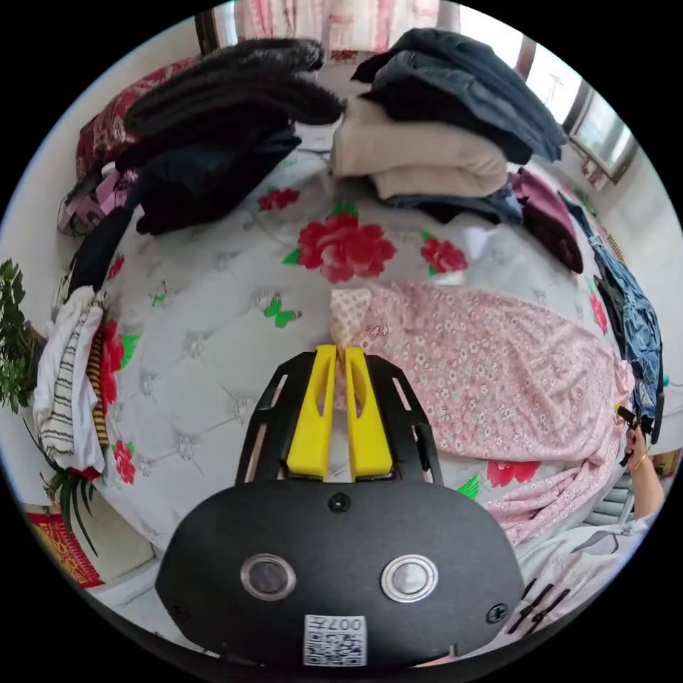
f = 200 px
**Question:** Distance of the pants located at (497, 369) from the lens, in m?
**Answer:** 0.23

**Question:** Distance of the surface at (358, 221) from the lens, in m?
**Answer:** 0.30

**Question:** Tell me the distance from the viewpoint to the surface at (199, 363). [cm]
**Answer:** 24

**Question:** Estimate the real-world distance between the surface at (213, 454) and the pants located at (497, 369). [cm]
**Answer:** 40

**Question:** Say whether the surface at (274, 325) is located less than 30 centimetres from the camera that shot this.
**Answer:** yep

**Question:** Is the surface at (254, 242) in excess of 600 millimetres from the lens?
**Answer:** nope

